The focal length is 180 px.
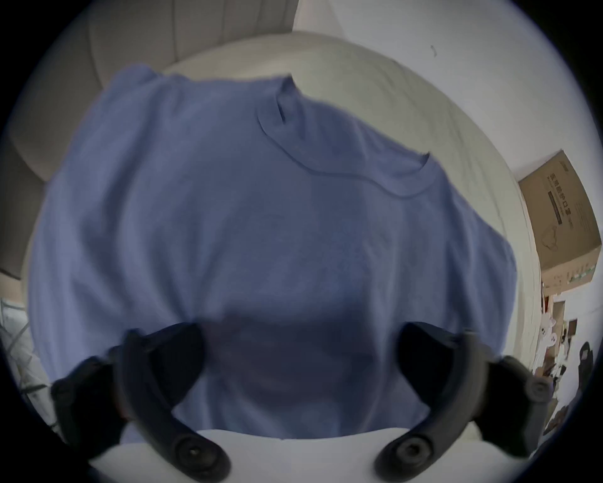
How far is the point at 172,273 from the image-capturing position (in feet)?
0.255

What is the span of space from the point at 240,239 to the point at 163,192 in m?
0.057

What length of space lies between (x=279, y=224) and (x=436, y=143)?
208mm

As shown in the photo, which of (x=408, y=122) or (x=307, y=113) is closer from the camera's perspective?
(x=307, y=113)

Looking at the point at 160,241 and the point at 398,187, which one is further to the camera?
the point at 398,187

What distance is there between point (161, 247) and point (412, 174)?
0.181 metres

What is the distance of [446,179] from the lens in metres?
0.129

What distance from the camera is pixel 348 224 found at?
0.327ft

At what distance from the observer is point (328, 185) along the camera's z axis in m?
0.104

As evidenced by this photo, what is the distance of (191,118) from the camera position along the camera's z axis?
0.095 metres

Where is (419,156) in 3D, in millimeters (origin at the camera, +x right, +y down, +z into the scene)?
(106, -78, 127)

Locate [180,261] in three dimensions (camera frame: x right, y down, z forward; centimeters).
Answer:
(-6.4, 1.0, 8.0)

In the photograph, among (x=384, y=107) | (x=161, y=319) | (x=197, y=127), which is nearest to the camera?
(x=161, y=319)

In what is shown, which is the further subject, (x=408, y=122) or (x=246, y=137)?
(x=408, y=122)

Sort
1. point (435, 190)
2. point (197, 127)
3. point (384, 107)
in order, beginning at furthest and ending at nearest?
point (384, 107), point (435, 190), point (197, 127)

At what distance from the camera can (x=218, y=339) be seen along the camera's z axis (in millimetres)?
71

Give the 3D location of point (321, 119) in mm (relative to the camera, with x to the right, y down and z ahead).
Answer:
(14, -93, 113)

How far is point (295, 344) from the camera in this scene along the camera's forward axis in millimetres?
77

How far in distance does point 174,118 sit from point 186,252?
0.108 meters

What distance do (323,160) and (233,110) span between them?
80 millimetres

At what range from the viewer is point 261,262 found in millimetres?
86

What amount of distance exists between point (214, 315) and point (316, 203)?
7.9cm

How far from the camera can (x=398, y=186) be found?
0.371 ft
